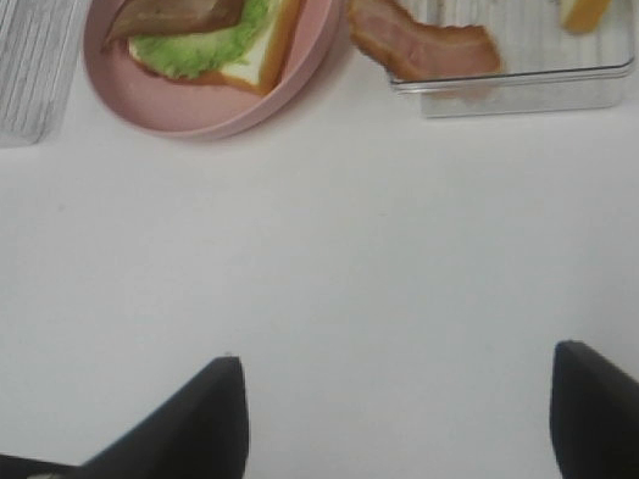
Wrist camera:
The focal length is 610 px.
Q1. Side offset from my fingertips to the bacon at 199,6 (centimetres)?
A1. left 12.4 centimetres

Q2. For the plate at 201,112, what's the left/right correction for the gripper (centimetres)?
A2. left 12.4 centimetres

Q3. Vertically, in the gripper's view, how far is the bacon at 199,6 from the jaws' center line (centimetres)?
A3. up 6.8 centimetres

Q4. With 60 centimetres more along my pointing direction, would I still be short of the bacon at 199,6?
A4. no

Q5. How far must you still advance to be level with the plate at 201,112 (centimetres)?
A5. 33.4 centimetres

